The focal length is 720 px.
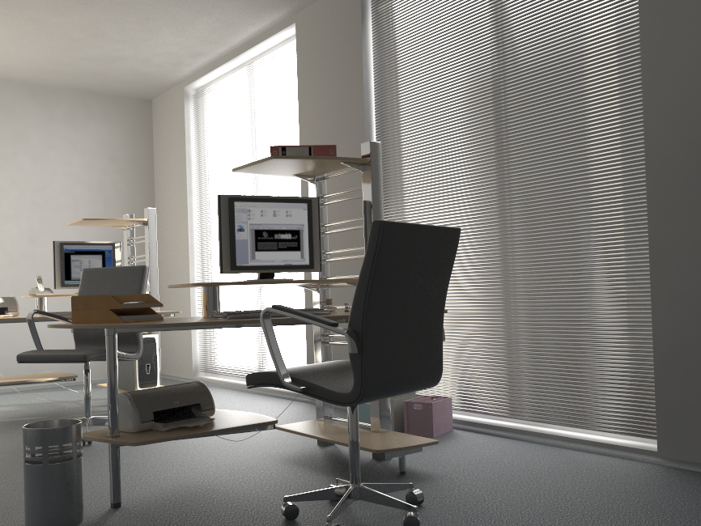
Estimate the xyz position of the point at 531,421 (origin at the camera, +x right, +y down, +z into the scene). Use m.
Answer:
(0.98, 0.86, 3.90)

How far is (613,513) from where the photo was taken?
101 inches

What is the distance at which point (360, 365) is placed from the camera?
2288mm

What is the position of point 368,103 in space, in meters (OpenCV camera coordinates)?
(0.12, -1.09, 4.95)

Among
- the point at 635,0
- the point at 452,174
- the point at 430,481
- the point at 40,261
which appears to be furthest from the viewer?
the point at 40,261

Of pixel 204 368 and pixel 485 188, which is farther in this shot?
pixel 204 368

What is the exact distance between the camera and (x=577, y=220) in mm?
3680

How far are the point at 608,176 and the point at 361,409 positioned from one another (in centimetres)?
198

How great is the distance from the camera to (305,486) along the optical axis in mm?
3038

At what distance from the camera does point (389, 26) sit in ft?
16.3

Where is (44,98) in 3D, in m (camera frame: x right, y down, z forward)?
(-3.03, -1.63, 7.10)

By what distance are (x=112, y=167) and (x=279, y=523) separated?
574 cm

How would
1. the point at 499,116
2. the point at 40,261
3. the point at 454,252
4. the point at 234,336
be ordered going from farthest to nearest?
the point at 40,261, the point at 234,336, the point at 499,116, the point at 454,252

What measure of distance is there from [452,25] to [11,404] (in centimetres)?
456

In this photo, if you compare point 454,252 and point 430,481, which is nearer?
point 454,252

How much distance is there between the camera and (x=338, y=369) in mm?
2665

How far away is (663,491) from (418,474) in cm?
100

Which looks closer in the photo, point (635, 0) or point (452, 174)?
point (635, 0)

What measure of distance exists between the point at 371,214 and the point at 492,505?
148 centimetres

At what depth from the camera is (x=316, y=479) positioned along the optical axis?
315cm

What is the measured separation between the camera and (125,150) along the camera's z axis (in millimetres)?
7578

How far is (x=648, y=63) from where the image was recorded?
10.9ft

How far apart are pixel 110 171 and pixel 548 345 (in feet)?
17.3
